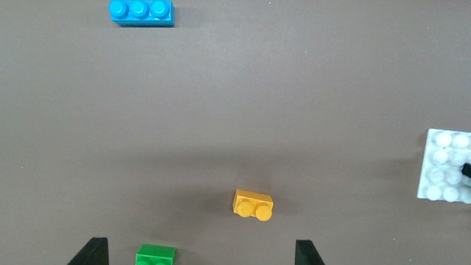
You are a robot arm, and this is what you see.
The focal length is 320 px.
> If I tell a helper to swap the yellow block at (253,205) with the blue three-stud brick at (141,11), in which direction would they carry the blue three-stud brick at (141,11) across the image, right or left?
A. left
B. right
B
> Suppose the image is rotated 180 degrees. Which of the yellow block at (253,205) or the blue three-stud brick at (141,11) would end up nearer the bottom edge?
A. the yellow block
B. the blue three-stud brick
B
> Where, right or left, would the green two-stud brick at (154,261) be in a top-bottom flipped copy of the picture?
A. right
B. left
B
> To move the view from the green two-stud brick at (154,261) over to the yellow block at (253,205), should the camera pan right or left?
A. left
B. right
B
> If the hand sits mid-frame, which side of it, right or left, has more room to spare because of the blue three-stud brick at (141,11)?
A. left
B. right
B
